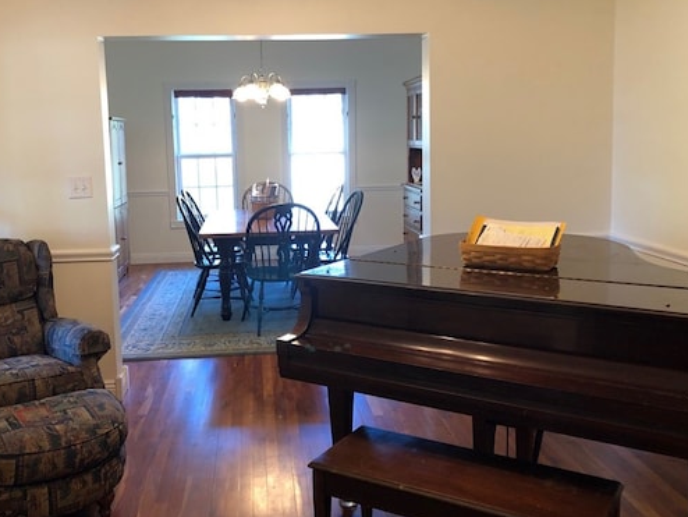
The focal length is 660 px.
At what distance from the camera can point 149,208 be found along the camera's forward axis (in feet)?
24.3

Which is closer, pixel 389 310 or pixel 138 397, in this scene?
pixel 389 310

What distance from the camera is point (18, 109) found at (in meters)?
3.26

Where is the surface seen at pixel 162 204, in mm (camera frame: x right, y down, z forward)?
(-2063, -617, 7432)

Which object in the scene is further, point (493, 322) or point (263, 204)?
point (263, 204)

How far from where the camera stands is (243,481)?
270 centimetres

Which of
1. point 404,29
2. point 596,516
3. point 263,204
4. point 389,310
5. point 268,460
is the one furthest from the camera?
point 263,204

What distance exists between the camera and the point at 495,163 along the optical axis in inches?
142

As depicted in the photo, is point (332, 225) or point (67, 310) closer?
point (67, 310)

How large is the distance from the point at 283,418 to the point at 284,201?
11.9 feet

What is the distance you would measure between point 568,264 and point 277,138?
215 inches

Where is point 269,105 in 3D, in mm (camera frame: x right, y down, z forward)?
(-834, -1716, 7340)

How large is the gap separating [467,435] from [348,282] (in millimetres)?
1359

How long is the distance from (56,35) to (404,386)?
8.34 ft

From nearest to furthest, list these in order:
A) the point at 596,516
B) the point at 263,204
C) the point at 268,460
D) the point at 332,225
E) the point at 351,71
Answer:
the point at 596,516
the point at 268,460
the point at 332,225
the point at 263,204
the point at 351,71

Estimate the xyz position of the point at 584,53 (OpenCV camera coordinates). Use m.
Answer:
(1.28, -1.09, 3.55)

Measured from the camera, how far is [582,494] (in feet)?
5.68

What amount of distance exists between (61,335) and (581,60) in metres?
2.94

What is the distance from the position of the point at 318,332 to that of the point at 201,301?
3719mm

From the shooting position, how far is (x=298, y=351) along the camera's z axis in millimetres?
2136

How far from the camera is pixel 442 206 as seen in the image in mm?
3627

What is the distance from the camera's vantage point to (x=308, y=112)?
743 centimetres

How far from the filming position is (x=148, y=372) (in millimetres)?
3984
